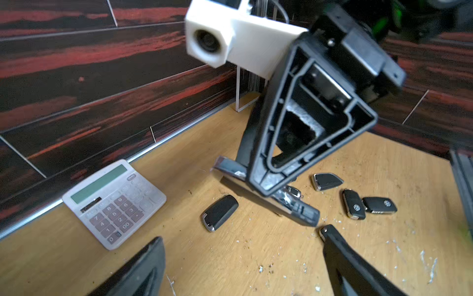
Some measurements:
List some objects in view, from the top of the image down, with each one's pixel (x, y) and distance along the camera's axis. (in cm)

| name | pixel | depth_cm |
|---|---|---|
| white calculator | [113, 202] | 32.6 |
| black car key | [373, 205] | 35.7 |
| black car key | [215, 215] | 32.0 |

